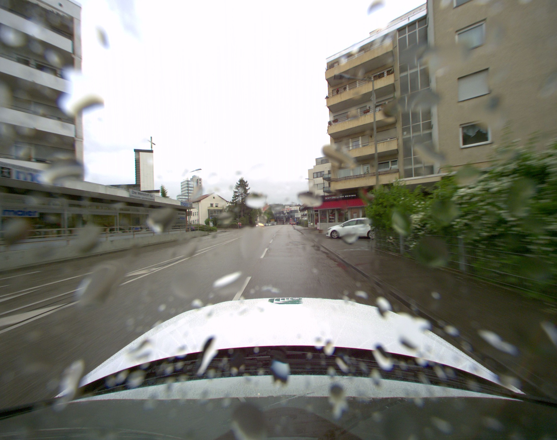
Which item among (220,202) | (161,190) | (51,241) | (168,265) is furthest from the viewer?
(220,202)

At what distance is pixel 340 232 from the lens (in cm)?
1553

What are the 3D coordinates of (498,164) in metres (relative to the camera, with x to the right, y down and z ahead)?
(4.32, -1.06, 4.17)

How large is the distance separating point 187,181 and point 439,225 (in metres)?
28.7

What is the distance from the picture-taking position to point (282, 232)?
28020mm

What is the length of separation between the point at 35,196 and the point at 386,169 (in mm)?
26642

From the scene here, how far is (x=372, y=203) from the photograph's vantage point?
9.25 metres

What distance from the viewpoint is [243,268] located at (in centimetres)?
687

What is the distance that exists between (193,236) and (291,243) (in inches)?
644

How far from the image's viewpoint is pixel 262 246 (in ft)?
42.1

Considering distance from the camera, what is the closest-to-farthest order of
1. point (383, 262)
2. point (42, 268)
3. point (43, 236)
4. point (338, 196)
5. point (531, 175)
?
point (531, 175), point (383, 262), point (42, 268), point (43, 236), point (338, 196)

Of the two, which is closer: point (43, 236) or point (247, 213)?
point (43, 236)

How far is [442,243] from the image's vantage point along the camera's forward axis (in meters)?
6.13

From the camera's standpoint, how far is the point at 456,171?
5.47 m

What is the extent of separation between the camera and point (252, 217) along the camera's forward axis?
239 feet

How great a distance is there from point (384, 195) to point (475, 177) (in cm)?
462

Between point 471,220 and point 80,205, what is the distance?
753 inches

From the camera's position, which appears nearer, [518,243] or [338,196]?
[518,243]

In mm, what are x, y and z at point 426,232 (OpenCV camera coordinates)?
(4398, 417, 6358)

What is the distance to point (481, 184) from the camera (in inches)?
172

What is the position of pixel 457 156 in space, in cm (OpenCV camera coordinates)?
(1042, -363, 1240)

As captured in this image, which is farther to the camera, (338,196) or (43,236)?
(338,196)

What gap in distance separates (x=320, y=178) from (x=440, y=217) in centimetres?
4606
